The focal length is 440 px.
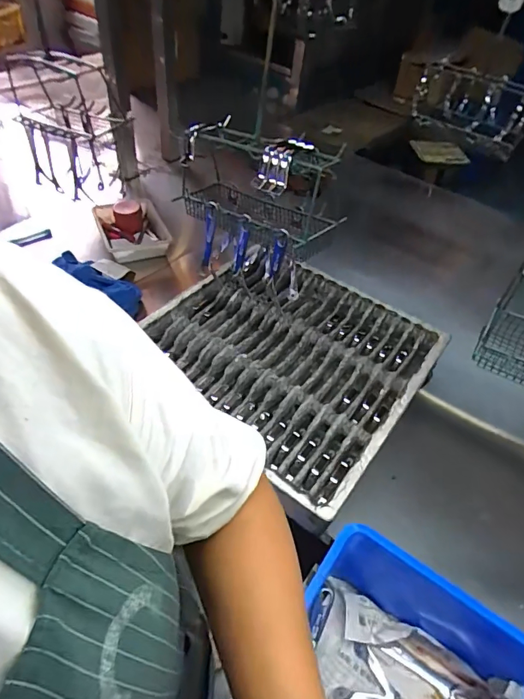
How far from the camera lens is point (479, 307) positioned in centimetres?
125.7

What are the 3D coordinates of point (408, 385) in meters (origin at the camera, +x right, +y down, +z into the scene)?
(0.288, 0.072, 0.861)

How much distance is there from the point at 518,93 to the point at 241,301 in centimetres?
89.9

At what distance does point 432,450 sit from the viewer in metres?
1.053

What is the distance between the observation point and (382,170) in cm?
173.3

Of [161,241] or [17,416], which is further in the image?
[161,241]

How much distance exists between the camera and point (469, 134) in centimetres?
120.5

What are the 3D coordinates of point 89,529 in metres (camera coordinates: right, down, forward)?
(-0.079, 0.083, 0.201)

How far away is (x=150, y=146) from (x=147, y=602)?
1.769 metres

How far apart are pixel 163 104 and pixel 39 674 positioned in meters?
1.775

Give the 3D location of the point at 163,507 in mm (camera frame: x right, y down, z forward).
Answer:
(-55, 88, 244)

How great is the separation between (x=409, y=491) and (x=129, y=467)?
2.461 feet

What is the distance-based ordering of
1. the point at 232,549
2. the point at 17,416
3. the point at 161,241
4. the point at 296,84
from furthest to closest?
the point at 296,84 → the point at 161,241 → the point at 232,549 → the point at 17,416

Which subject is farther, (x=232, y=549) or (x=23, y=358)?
(x=232, y=549)

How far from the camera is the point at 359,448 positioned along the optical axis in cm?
80.8

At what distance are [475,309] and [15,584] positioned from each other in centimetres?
131.6

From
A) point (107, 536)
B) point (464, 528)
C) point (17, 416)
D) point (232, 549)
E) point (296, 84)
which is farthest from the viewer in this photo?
point (296, 84)

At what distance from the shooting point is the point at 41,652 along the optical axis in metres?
0.177

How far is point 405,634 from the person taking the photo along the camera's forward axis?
663 millimetres

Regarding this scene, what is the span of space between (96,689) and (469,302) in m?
1.314

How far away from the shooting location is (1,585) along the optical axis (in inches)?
6.73

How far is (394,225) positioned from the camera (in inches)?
58.55

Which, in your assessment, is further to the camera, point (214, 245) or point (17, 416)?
point (214, 245)
